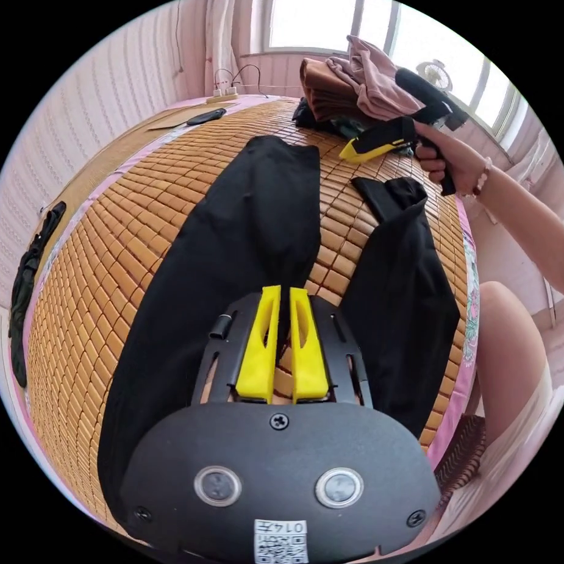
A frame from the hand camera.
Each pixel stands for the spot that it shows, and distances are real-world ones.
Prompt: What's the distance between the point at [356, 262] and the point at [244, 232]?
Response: 6.0in

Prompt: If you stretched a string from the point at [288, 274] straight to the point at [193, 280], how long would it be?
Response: 4.6in

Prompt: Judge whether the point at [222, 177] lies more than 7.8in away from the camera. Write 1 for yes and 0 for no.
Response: 1

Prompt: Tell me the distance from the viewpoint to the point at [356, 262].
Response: 8.2in

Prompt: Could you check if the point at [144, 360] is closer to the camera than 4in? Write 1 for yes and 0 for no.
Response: 0

